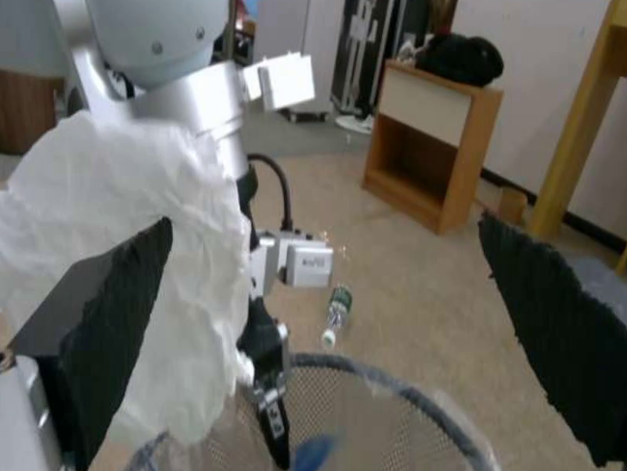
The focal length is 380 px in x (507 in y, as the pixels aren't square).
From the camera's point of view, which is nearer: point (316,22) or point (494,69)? Point (494,69).
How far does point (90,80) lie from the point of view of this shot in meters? 0.22 m.
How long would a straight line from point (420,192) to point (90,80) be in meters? 1.58 m.
